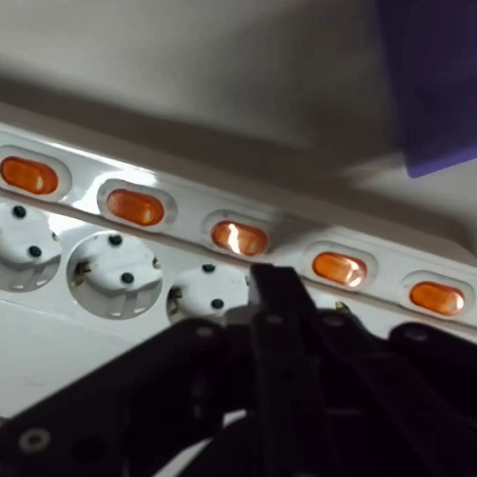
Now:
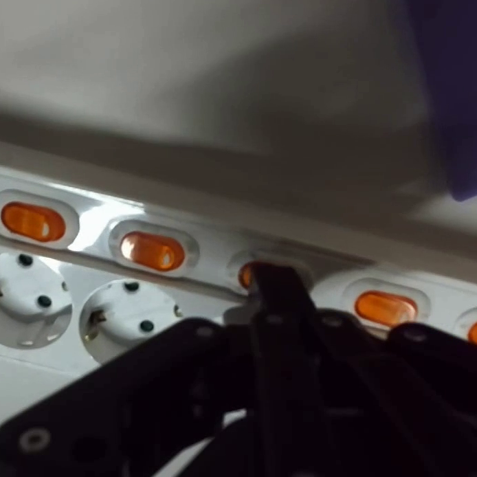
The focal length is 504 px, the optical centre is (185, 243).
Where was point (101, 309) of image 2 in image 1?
[87, 261]
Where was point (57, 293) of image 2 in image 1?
[47, 244]
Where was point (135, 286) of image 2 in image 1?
[119, 240]
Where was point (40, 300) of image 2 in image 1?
[31, 250]
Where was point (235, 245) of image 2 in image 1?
[209, 206]
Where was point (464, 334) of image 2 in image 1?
[406, 294]
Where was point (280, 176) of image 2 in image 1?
[255, 147]
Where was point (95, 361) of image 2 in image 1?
[80, 307]
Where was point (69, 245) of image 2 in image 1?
[61, 198]
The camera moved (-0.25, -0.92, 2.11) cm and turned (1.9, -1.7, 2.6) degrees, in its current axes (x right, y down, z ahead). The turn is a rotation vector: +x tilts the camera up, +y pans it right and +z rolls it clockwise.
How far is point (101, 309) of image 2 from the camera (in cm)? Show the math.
Match in image 1: (87, 261)
Lens distortion: small
Corrected for the turn = (87, 261) rotated by (-1.9, 1.7, -2.6) degrees = (104, 282)
Parallax in y = 282 − 309 = -27 px
Pixels from centre = 282 − 243 = 39 px
Depth = (focal length × move down − pixels from centre × move ahead) / parallax = (504 × (-0.92) − 39 × 2.11) / (-27) = (-463.68 − 82.29) / (-27) = -545.97 / (-27) = 20.2 cm
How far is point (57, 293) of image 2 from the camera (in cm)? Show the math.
Match in image 1: (47, 244)
Lens distortion: small
Corrected for the turn = (47, 244) rotated by (-1.9, 1.7, -2.6) degrees = (63, 267)
Parallax in y = 267 − 293 = -26 px
Pixels from centre = 267 − 243 = 24 px
Depth = (focal length × move down − pixels from centre × move ahead) / parallax = (504 × (-0.92) − 24 × 2.11) / (-26) = (-463.68 − 50.64) / (-26) = -514.32 / (-26) = 19.8 cm
